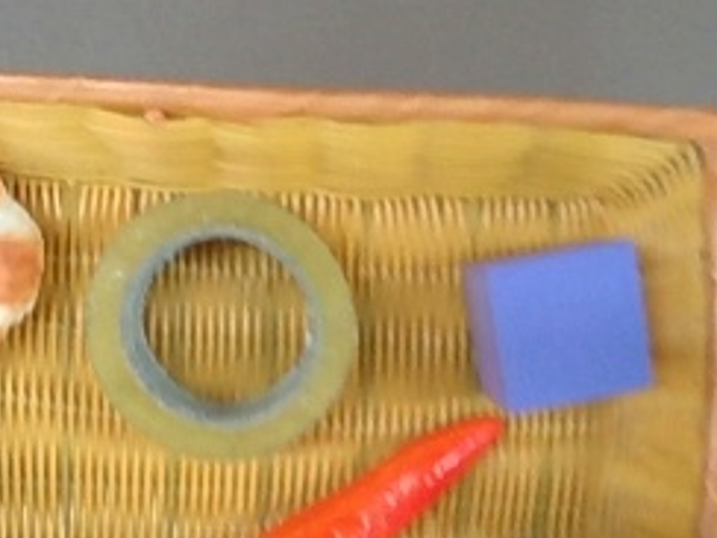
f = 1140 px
Would sliding the tape seen at [192, 424] a little rightward in the image bring it nearer to the cube seen at [556, 316]? -> yes
In a photo editor, should I drag the tape seen at [192, 424] right or left to bring it horizontally closer to the cube seen at [556, 316]? -> right
Held up at the same distance, which would hide a larger area of the wall behind it, the tape seen at [192, 424] or the basket seen at [16, 454]? -> the basket
If the image were displayed upside down on a monitor, which of the cube seen at [556, 316] or the tape seen at [192, 424] would a viewer see further up the screen? -> the tape
Which one is the better candidate to cover up the other by being placed over it, the tape seen at [192, 424] or the basket seen at [16, 454]? -> the basket
